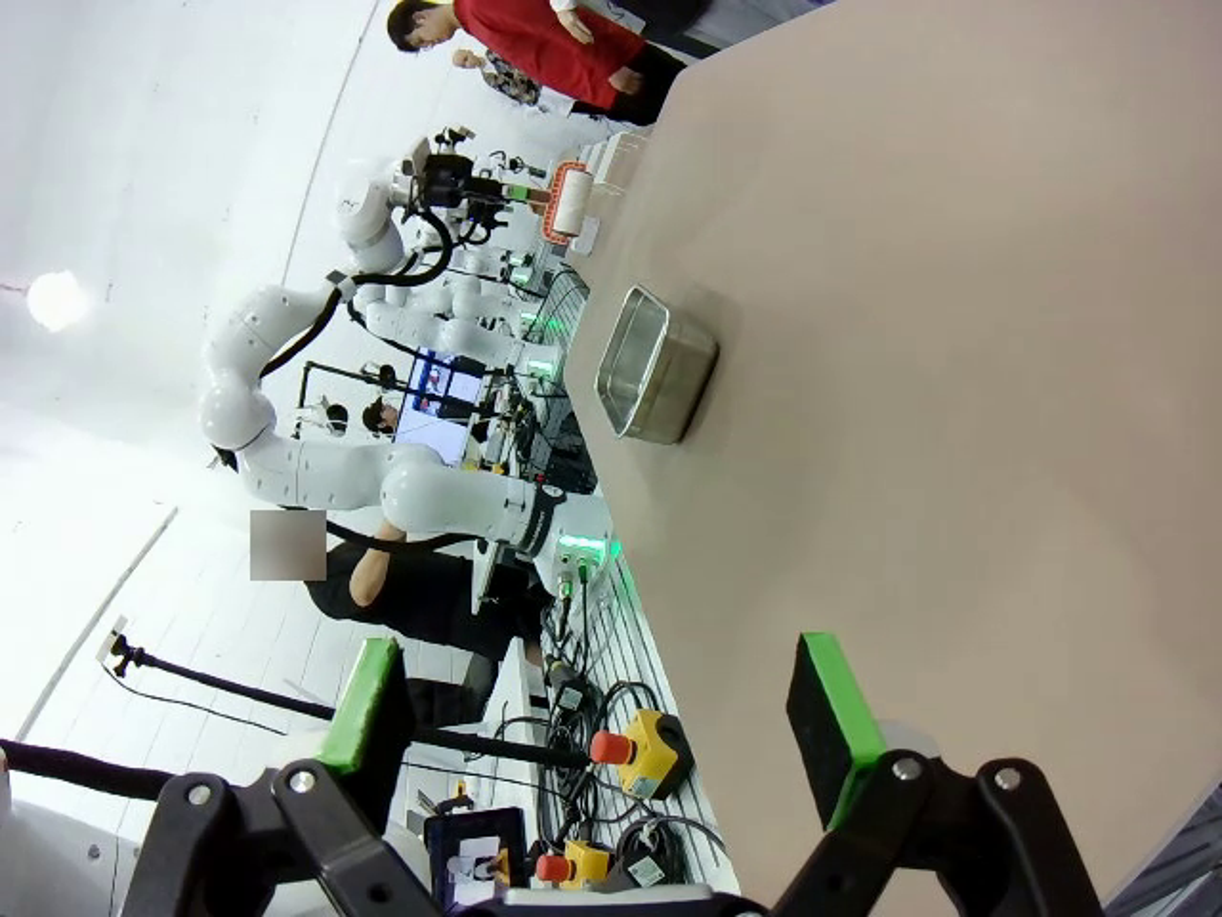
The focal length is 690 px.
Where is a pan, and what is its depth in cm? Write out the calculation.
Location: (653, 365)
Edge pixels: (630, 439), (678, 310)
Span in the image = √((678 − 630)² + (439 − 310)²) = 138 px
Physical span ≈ 12.2 cm
Distance from the camera = focal length × physical span ÷ span in the image = 690 × 12.2 ÷ 138 = 61.0 cm
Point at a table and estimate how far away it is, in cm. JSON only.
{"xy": [955, 383], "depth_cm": 31.3}
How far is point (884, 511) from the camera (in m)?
0.34
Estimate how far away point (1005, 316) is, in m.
0.29
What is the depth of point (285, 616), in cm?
373.6
